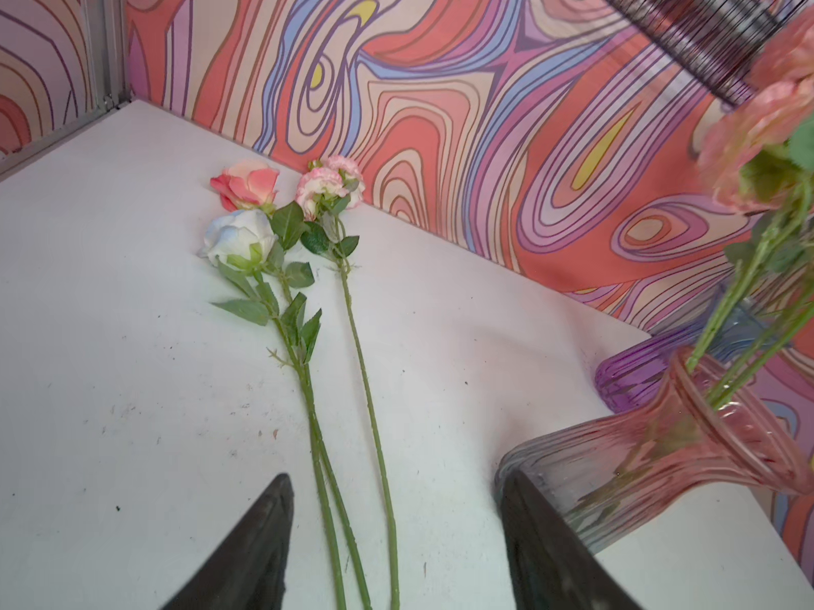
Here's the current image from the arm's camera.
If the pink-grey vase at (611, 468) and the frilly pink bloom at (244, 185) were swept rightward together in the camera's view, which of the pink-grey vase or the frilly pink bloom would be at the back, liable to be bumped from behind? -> The frilly pink bloom.
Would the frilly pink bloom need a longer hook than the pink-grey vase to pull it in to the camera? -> Yes.
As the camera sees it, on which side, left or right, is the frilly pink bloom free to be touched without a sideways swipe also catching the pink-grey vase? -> Left.
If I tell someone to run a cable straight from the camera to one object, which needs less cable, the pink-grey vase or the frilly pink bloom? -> The pink-grey vase.
